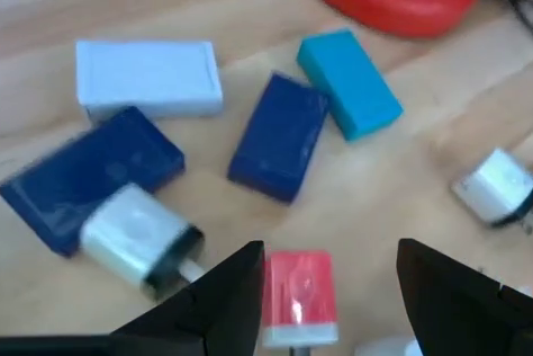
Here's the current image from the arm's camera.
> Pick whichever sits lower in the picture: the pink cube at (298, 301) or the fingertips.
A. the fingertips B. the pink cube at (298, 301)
B
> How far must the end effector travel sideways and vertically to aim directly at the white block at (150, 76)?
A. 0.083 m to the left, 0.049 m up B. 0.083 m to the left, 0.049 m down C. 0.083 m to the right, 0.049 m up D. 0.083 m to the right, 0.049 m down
A
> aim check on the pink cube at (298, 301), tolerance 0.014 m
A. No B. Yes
A
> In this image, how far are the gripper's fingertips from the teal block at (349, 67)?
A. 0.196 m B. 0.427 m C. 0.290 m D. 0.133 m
D
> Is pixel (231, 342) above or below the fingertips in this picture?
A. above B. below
B
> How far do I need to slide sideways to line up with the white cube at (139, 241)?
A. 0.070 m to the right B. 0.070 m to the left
B
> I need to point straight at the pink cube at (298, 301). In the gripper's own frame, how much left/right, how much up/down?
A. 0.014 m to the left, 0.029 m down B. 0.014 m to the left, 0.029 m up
A
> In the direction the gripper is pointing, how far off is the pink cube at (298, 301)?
0.019 m.
